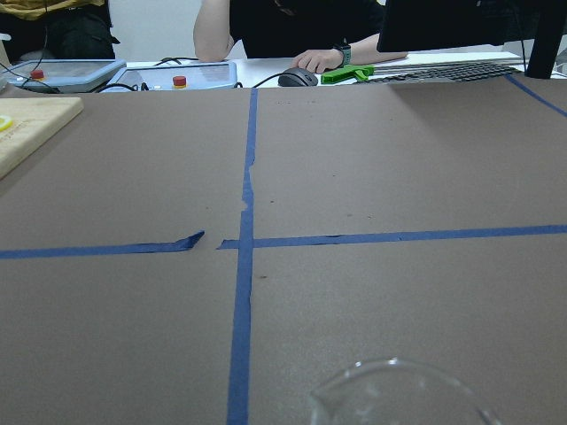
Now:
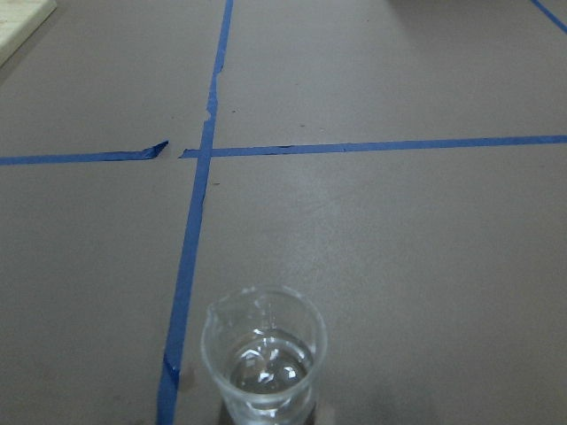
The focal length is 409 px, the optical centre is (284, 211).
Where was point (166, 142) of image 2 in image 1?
[202, 232]
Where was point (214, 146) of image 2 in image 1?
[256, 236]
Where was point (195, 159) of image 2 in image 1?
[235, 250]
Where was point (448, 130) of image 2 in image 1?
[506, 218]
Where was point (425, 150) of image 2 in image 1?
[488, 238]
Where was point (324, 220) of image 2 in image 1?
[396, 317]
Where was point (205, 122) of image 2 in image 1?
[242, 212]
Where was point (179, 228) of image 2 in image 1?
[225, 329]
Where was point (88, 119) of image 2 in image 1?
[115, 211]
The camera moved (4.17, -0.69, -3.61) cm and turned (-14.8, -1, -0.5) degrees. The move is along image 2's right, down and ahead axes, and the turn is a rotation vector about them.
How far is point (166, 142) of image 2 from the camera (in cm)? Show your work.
In image 1: (202, 232)
Lens distortion: small
Corrected for the turn = (202, 232) rotated by (14.8, 1, 0.5) degrees = (208, 125)
Shift in x = 208 - 166 = 42 px
Pixels from centre = 208 - 284 = -76 px
Depth = (focal length * move right - pixels from centre * move ahead) / shift = (409 * 4.17 - (-76) * (-3.61)) / 42 = (1705.53 - 274.36) / 42 = 1431.17 / 42 = 34.1 cm
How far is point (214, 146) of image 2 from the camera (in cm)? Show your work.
In image 1: (256, 236)
Lens distortion: small
Corrected for the turn = (256, 236) rotated by (14.8, 1, 0.5) degrees = (263, 129)
Shift in x = 263 - 214 = 49 px
Pixels from centre = 263 - 284 = -21 px
Depth = (focal length * move right - pixels from centre * move ahead) / shift = (409 * 4.17 - (-21) * (-3.61)) / 49 = (1705.53 - 75.81) / 49 = 1629.72 / 49 = 33.3 cm
